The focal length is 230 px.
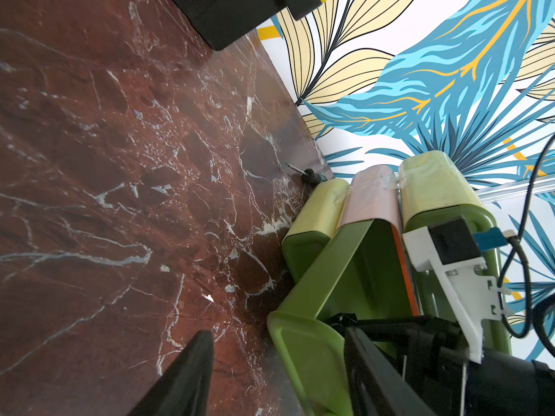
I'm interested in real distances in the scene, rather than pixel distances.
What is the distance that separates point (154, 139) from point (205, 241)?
9.0cm

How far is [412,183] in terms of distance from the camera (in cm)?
30.3

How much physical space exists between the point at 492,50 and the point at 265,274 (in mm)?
546

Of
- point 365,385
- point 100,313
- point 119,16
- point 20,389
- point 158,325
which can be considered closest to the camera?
point 365,385

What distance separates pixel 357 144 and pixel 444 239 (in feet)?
1.56

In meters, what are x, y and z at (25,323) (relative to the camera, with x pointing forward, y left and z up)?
(0.109, 0.118, -0.050)

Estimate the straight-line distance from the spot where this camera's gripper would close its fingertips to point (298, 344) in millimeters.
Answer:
85

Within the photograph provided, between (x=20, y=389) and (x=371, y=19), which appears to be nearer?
(x=20, y=389)

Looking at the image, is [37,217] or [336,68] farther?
[336,68]

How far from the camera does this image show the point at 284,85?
1.545ft

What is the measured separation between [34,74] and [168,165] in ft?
0.28

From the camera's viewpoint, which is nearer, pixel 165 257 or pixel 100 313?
pixel 100 313

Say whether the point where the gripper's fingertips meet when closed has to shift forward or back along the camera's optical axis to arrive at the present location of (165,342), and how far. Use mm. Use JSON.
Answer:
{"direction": "forward", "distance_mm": 68}

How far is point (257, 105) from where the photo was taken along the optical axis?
350 mm

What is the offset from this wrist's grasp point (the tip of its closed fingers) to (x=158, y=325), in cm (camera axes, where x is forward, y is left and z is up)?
(6.5, 8.3, -2.5)

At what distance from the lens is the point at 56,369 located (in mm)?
115

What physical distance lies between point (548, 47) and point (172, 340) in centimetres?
71.0

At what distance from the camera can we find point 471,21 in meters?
0.39

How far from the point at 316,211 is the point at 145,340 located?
0.802ft

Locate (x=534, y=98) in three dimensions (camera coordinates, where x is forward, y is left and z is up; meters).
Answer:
(0.490, -0.543, 0.217)

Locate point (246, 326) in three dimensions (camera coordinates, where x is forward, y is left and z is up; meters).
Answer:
(0.236, 0.031, -0.112)

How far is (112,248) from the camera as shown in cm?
14.7

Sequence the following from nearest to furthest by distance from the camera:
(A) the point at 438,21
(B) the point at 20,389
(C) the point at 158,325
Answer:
(B) the point at 20,389
(C) the point at 158,325
(A) the point at 438,21

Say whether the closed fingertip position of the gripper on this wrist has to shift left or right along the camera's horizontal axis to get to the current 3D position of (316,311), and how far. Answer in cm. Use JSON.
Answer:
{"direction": "right", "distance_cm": 2.7}

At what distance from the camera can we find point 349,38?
41.5 cm

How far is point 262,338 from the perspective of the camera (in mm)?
252

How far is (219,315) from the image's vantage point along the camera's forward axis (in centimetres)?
20.9
